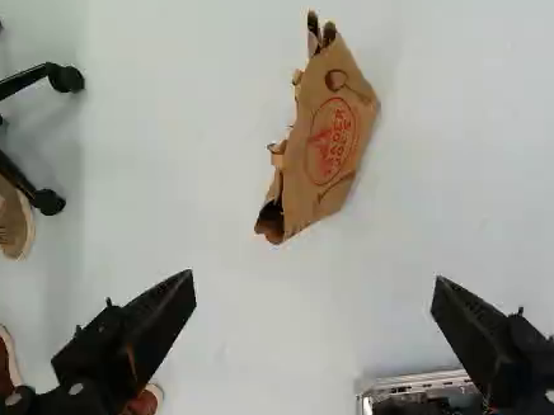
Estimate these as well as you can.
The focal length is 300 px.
(1) Give the depth of pixel 17,319 relative to the camera.
1) 117.0 centimeters
2) 168.4 centimeters
Solution: 1
(2) What distance is pixel 248,85 from the camera at?
1) 126.3 centimeters
2) 272.3 centimeters
3) 185.4 centimeters
4) 86.0 centimeters
Solution: 4
(3) How distant is pixel 186,375 from pixel 294,258?
1) 114.7 centimeters
2) 54.3 centimeters
Solution: 2
(4) Please estimate how far pixel 17,319 lies from pixel 60,286.
1) 35.7 centimeters
2) 24.8 centimeters
Solution: 2
